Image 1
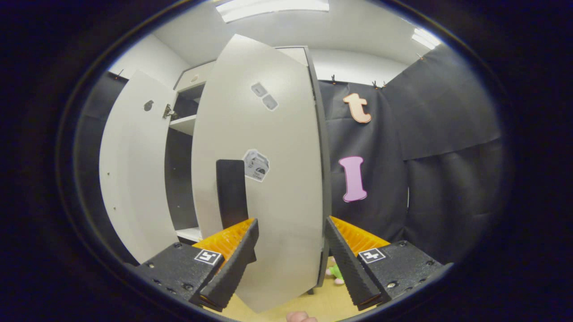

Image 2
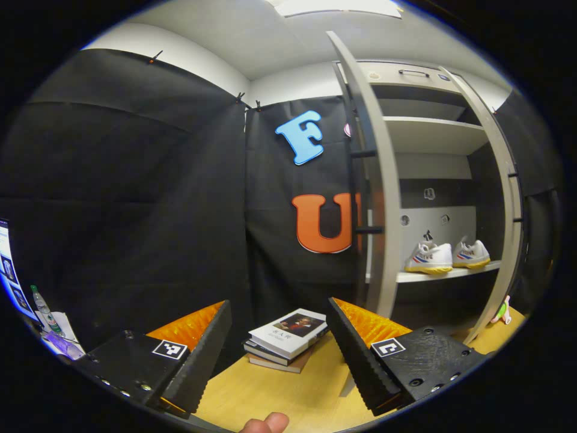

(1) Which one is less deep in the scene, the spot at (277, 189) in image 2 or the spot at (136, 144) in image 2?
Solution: The spot at (136, 144) in image 2
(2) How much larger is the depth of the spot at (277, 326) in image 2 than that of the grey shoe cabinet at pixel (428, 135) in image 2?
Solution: 10.8 centimetres
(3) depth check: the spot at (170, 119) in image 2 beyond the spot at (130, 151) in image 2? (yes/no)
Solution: Yes
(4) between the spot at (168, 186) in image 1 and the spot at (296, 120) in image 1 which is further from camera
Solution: The spot at (168, 186) in image 1
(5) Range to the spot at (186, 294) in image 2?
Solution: 57.8 centimetres
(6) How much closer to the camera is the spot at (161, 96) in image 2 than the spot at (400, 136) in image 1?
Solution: 29.6 centimetres
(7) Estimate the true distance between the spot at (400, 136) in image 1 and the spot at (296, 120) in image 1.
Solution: 92.8 centimetres
